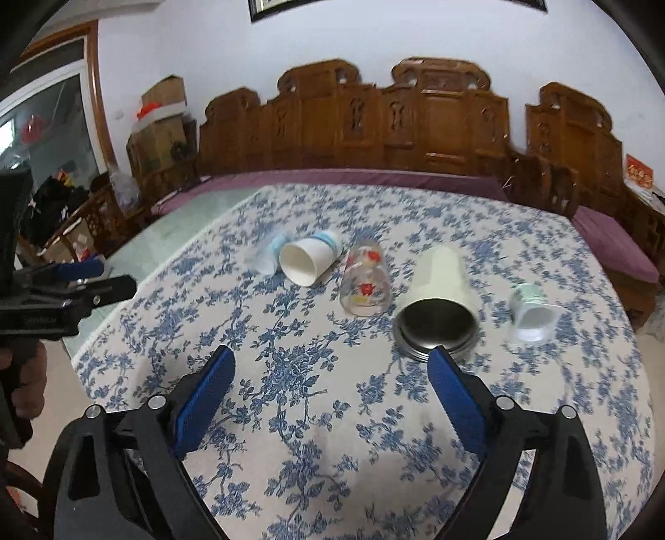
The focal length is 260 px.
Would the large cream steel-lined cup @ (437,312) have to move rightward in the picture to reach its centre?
no
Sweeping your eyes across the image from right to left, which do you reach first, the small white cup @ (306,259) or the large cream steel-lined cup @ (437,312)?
the large cream steel-lined cup
